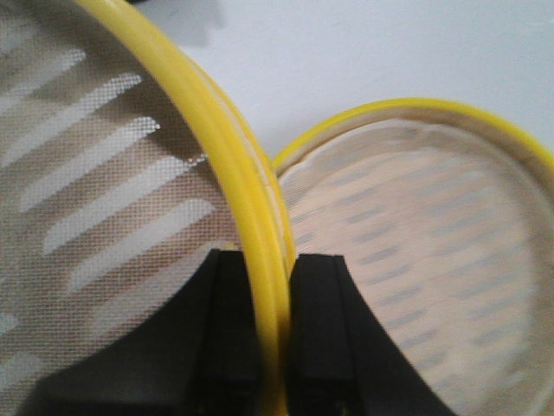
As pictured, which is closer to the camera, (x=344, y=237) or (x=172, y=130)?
(x=172, y=130)

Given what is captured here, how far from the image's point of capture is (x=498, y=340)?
257 millimetres

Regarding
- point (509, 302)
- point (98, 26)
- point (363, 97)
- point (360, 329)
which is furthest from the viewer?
point (363, 97)

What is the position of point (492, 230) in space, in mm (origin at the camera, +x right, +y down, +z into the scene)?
(137, 26, 274)

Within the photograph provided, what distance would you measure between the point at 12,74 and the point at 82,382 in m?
0.119

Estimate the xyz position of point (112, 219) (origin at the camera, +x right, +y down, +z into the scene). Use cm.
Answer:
(-5.5, 1.0, 14.2)

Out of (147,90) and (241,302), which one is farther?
(147,90)

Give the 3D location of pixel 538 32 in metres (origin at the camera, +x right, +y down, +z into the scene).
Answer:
(0.217, -0.130, 0.355)

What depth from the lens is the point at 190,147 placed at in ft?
0.446

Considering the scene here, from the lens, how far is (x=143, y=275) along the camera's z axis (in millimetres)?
140

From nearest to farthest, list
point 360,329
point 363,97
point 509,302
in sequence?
point 360,329 → point 509,302 → point 363,97

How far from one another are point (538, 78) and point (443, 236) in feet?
0.562

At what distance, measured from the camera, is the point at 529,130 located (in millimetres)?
332

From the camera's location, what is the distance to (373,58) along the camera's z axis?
346 millimetres

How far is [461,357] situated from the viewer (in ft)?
0.835

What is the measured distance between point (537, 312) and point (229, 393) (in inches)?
9.91

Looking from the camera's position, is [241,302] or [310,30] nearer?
[241,302]

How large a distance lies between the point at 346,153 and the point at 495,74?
0.515 ft

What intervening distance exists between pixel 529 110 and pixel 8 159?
35.0 cm

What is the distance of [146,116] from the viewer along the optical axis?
0.452ft

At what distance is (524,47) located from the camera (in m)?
0.351

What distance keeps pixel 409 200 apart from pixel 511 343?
103mm

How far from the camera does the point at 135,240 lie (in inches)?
5.54
